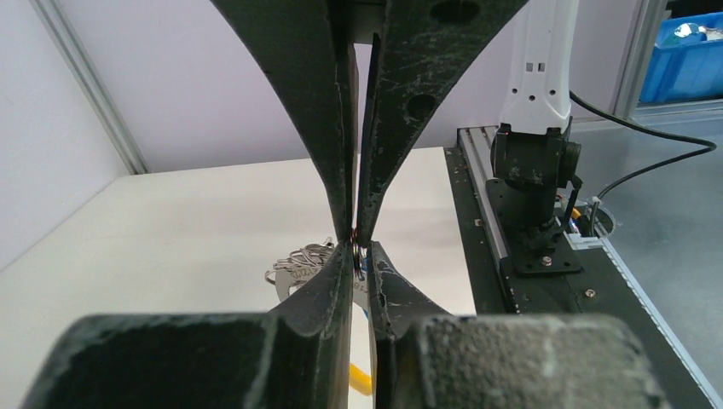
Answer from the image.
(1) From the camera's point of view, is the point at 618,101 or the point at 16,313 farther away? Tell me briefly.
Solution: The point at 618,101 is farther.
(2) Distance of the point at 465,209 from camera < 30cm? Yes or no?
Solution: no
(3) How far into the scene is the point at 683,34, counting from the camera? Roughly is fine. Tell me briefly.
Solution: Roughly 75cm.
